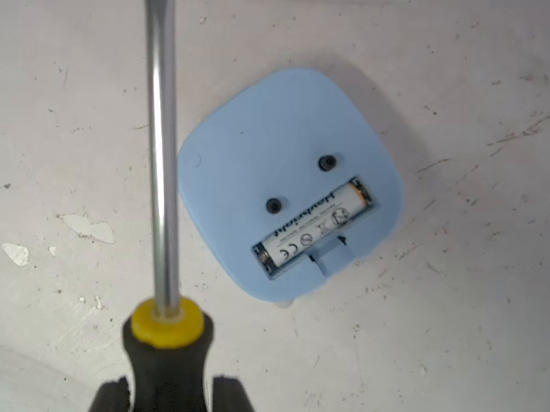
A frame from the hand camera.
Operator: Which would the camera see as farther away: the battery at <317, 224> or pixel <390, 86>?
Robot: The more distant is pixel <390, 86>.
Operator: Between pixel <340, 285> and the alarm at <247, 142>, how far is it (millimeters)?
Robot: Estimated: 93 millimetres.
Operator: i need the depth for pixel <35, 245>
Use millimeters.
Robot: I'd estimate 221 millimetres.
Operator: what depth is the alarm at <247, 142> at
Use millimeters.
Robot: Around 194 millimetres.
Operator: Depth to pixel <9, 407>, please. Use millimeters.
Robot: It's 222 millimetres away.
